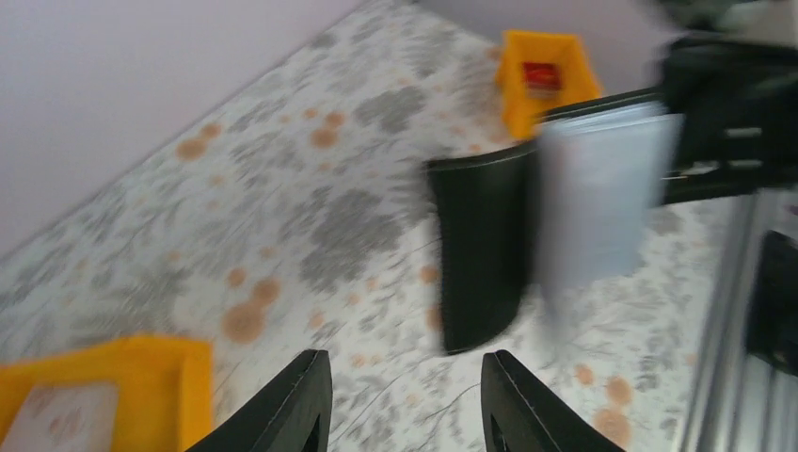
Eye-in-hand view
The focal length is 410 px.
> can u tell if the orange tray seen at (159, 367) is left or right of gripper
Left
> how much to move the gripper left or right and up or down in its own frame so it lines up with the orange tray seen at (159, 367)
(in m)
0.238 meters left; 0.218 meters down
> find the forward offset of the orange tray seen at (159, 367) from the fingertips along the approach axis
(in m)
0.220 meters
